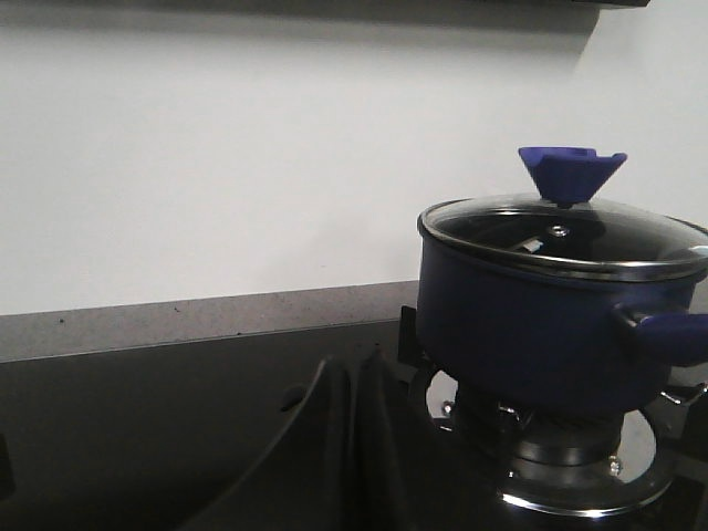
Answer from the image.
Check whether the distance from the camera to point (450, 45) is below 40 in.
yes
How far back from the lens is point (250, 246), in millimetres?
Estimated at 567 mm.
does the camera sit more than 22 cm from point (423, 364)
yes
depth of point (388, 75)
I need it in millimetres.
Depth: 547 mm.
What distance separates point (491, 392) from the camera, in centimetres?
About 31.3 cm.
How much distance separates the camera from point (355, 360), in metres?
Roughly 0.478 m from the viewpoint.
